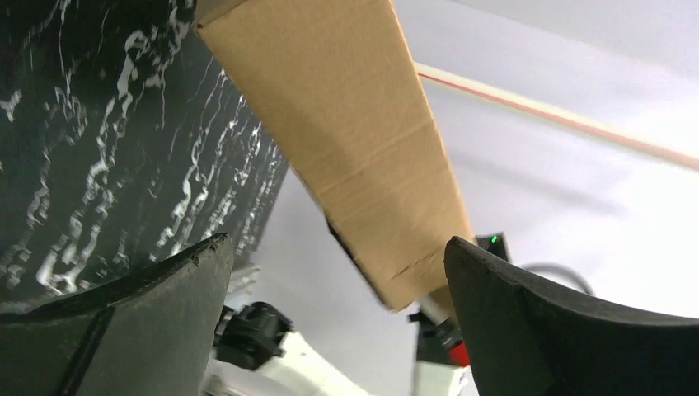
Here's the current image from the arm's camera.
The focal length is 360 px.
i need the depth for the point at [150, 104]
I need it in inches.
around 12.1 in
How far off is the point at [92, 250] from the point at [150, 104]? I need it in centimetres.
around 13.5 cm
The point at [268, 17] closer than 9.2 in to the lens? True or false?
true
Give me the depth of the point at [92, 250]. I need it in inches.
around 11.9 in
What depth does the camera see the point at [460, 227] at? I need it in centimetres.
around 19.3 cm
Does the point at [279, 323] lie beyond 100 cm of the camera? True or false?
false
